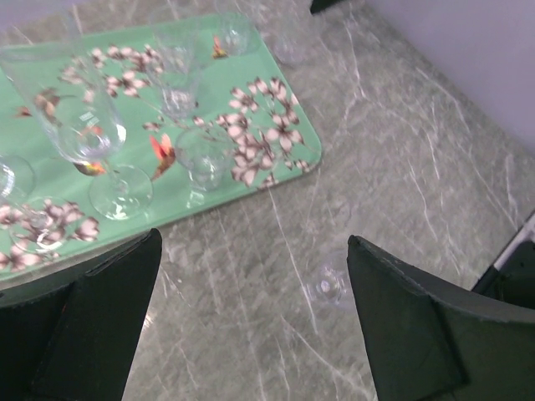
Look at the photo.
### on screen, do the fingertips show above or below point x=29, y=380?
above

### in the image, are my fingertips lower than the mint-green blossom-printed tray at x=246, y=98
yes

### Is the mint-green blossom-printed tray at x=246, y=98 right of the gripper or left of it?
left

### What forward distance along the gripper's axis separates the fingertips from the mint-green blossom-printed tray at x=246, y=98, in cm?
35.2

